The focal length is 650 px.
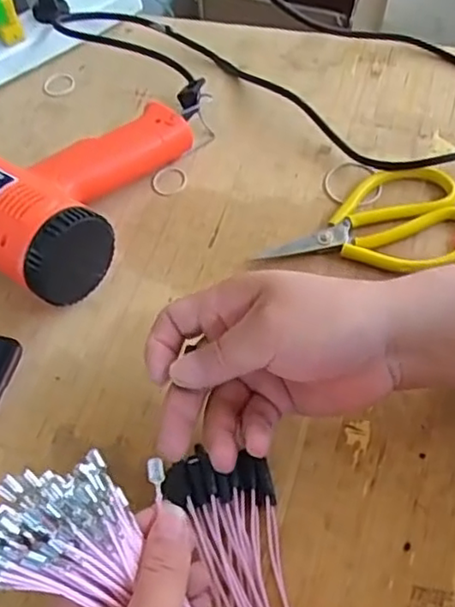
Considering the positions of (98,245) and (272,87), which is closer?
(98,245)

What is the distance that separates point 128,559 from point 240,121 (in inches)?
15.17

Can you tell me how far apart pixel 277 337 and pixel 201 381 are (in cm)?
5.2

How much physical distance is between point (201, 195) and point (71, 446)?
22.1 cm

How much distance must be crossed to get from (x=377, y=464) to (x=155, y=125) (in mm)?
307

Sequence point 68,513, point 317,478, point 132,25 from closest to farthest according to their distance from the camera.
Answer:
point 68,513 < point 317,478 < point 132,25

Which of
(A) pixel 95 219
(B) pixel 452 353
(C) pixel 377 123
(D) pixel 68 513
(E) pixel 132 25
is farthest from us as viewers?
(E) pixel 132 25

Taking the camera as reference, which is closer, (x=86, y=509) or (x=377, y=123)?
(x=86, y=509)

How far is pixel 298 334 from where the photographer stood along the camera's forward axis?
332mm

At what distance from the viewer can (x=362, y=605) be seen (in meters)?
0.357

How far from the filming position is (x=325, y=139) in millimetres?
533

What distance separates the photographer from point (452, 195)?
487 mm

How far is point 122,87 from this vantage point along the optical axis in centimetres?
59.9

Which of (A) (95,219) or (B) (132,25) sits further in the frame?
(B) (132,25)

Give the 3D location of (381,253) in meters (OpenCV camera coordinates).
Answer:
(0.113, -0.036, 0.472)

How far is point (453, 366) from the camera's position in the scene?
0.360m

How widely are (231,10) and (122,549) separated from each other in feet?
3.222

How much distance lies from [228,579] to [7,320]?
245mm

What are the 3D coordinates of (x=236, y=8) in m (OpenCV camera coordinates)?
(0.015, -0.480, 1.073)

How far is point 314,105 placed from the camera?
0.553 m

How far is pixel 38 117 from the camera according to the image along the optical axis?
59.6 cm

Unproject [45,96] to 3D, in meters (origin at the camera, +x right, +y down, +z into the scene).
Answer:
(-0.166, -0.190, 0.611)

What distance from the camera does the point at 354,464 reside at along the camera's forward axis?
15.75 inches
